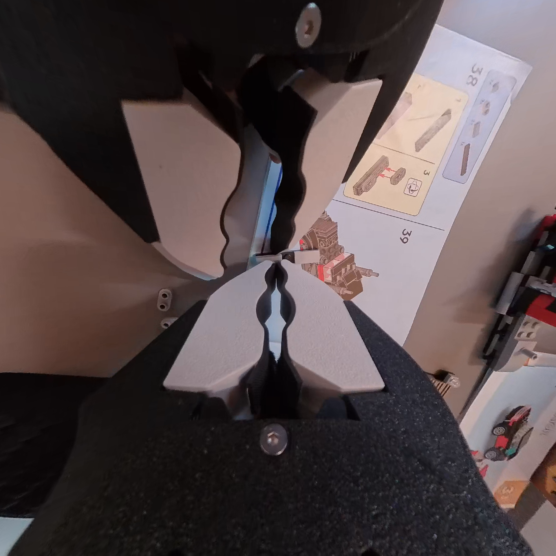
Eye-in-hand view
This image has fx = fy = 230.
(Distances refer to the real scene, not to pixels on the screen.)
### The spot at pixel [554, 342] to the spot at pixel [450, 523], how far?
approx 26.7 cm

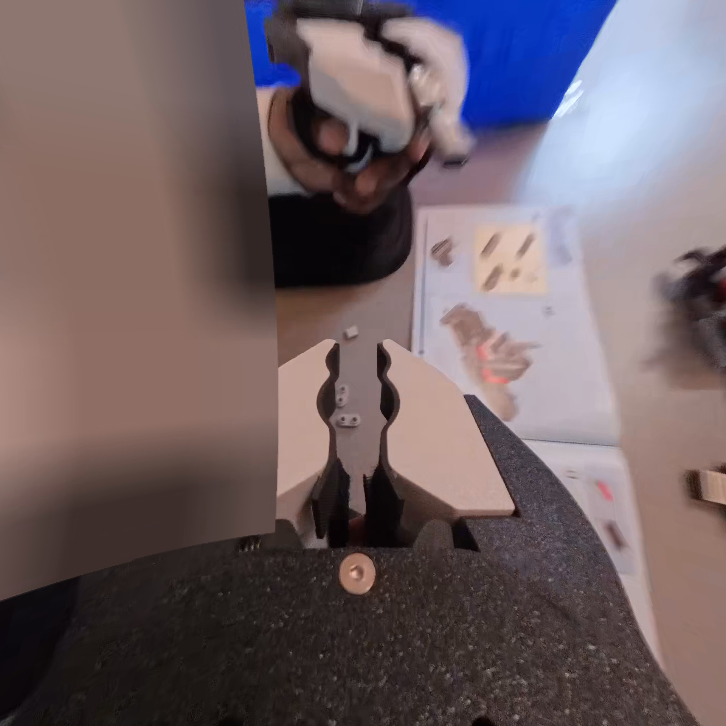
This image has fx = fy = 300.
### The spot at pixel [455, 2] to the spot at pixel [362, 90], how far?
approx 20.9 cm

